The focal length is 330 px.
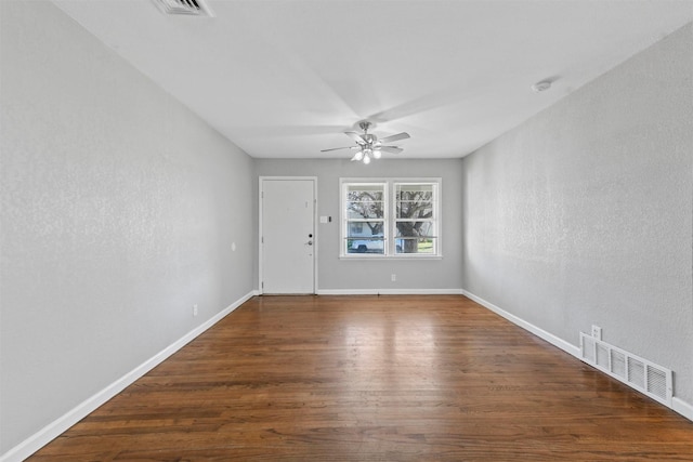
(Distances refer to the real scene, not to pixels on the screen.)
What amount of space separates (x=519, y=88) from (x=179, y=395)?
3641 millimetres

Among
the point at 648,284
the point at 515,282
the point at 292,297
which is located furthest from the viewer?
the point at 292,297

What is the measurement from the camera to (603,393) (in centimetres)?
229

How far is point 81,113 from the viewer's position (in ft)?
6.59

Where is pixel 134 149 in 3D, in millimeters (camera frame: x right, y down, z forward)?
(-1624, -623, 2508)

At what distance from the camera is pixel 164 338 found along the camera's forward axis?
2.89 metres

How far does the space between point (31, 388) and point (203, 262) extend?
6.73 feet

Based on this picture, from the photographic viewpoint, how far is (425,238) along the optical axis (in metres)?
5.77

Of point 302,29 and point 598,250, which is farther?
point 598,250

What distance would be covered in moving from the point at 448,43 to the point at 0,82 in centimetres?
245

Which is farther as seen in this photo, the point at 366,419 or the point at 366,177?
the point at 366,177

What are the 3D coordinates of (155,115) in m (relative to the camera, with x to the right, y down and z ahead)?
(-1.62, -0.98, 2.77)

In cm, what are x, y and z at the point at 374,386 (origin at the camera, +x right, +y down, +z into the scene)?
(20, 114, 239)

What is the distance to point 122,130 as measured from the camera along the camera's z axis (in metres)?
2.38

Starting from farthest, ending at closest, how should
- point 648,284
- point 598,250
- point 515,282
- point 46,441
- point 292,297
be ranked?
point 292,297
point 515,282
point 598,250
point 648,284
point 46,441

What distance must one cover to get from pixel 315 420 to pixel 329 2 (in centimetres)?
241

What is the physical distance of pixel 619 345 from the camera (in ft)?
8.12

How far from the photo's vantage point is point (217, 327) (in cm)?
386

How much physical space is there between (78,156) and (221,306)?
2673mm

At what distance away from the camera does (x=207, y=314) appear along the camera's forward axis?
3.80 metres

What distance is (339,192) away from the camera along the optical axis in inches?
222

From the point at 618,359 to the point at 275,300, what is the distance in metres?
4.25

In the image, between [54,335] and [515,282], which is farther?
[515,282]
